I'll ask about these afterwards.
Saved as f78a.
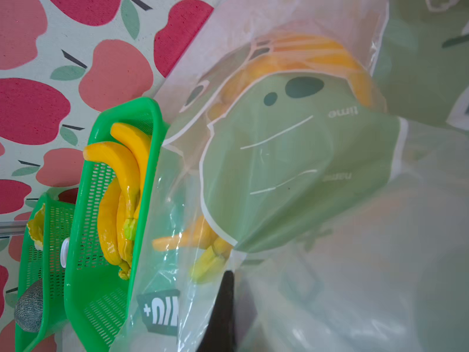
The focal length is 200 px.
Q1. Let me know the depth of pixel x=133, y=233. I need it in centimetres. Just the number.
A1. 32

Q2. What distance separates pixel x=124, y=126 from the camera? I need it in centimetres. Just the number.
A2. 35

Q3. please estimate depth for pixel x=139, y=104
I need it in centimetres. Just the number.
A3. 32

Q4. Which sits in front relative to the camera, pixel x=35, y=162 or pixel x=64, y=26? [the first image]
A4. pixel x=64, y=26

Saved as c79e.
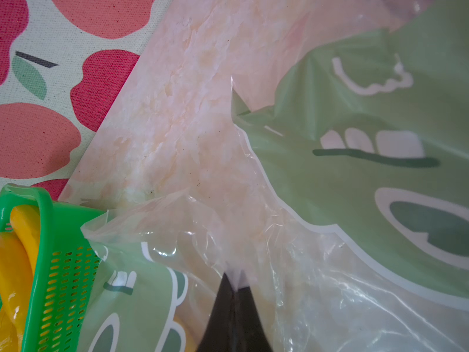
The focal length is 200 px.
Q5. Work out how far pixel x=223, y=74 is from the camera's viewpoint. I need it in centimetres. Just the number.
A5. 22

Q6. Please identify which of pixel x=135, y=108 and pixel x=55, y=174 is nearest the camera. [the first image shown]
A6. pixel x=135, y=108

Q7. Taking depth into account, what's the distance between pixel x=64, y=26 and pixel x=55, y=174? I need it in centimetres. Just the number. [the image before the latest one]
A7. 42

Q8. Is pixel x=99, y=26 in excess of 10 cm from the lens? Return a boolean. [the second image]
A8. True

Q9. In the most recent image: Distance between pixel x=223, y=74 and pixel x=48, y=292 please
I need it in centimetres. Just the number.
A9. 30

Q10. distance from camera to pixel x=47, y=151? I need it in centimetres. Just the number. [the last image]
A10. 40

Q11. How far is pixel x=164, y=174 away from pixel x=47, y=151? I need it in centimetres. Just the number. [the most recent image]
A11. 33

